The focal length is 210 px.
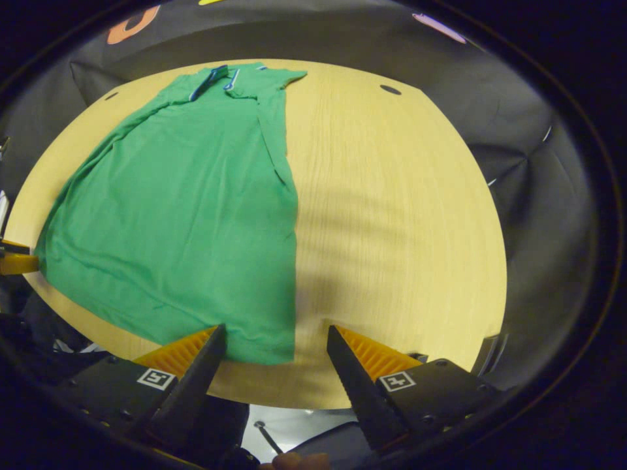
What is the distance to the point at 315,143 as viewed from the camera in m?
0.229

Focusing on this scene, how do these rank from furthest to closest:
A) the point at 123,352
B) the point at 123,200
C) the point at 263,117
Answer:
the point at 263,117 > the point at 123,200 > the point at 123,352

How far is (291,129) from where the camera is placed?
237 millimetres

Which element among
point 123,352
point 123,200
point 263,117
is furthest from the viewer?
point 263,117

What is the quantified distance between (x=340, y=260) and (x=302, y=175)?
10.4 centimetres

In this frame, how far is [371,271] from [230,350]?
14.0 centimetres

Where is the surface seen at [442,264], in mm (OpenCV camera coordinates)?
(140, 34, 189)

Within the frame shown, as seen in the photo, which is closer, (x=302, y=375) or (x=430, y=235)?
(x=302, y=375)

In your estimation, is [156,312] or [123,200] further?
[123,200]

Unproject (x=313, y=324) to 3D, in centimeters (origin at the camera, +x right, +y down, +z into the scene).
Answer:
(0.3, 8.0, 15.3)

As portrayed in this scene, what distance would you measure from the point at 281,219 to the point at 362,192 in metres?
0.091

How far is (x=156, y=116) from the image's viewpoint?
0.216 metres

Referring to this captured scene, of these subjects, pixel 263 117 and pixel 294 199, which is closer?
pixel 294 199

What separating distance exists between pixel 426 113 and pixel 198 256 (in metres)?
0.519

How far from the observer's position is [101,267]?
0.120 meters

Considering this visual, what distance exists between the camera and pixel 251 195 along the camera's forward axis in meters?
0.184

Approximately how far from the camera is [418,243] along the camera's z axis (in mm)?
194

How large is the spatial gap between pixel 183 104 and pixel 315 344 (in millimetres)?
430

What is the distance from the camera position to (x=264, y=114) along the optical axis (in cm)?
24.2

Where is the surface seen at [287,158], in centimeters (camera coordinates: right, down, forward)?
(-2.6, -9.6, 21.4)

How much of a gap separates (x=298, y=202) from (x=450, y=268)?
182 mm

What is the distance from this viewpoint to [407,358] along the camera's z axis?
0.090 m

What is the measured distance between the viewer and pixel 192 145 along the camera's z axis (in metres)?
0.199
